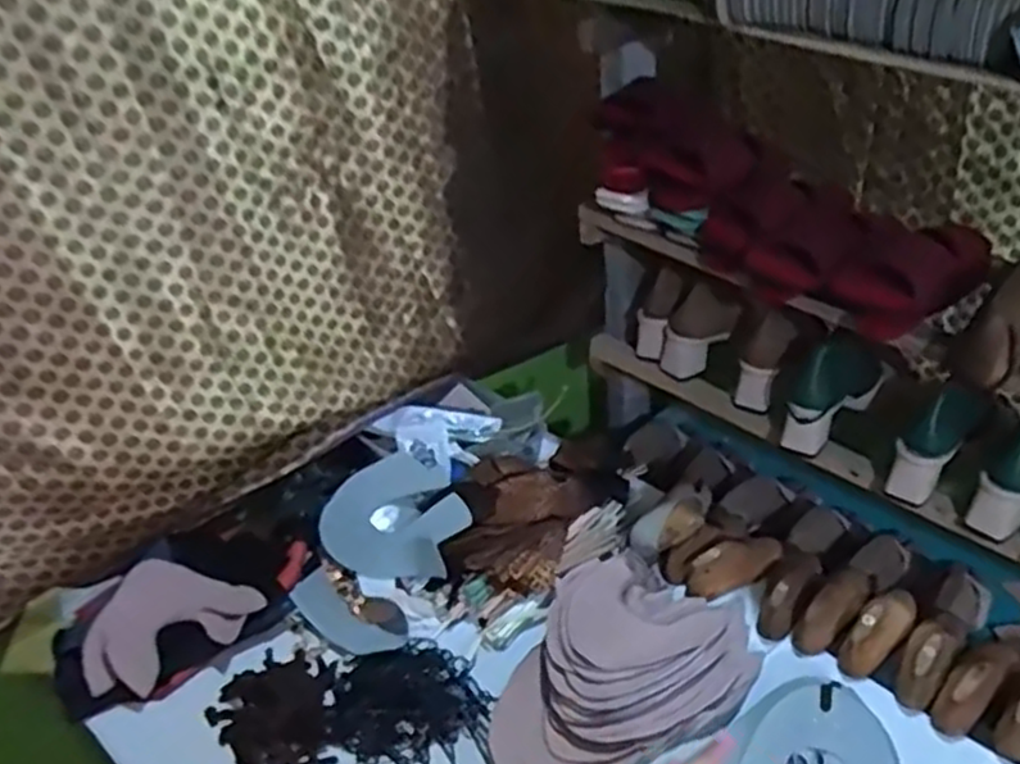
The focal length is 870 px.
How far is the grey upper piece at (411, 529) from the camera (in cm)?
107.0
